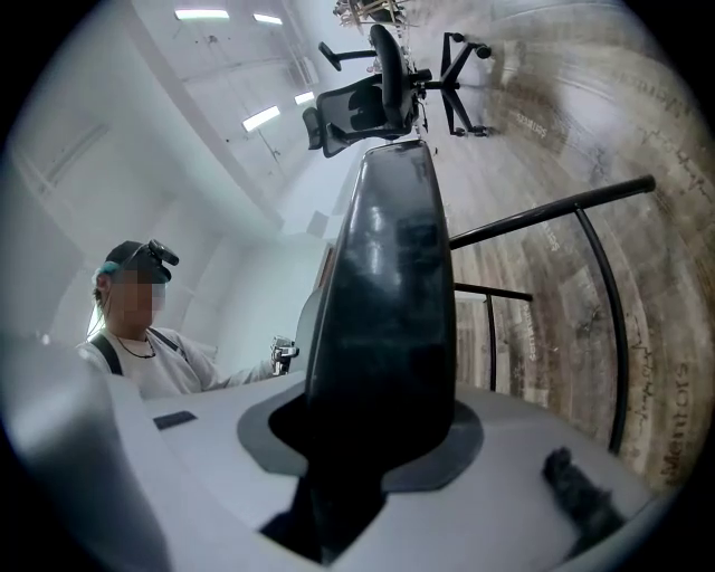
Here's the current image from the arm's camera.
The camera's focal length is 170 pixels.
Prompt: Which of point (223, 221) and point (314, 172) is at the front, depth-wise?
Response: Checking point (223, 221) against point (314, 172), the one with less depth is point (223, 221).

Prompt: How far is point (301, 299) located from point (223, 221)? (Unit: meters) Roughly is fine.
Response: The distance separating point (301, 299) and point (223, 221) is roughly 1.8 meters.

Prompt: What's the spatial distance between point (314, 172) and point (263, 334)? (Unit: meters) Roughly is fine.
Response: The 3D distance between point (314, 172) and point (263, 334) comes to 3.5 meters.

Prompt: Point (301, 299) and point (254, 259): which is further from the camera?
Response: Given point (301, 299) and point (254, 259), the farther one from the lens is point (254, 259).

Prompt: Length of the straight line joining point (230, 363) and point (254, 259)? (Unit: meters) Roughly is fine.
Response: The segment joining point (230, 363) and point (254, 259) has a length of 1.6 meters.

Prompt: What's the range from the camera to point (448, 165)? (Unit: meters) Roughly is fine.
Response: The distance between the lens and point (448, 165) is 1.3 meters.

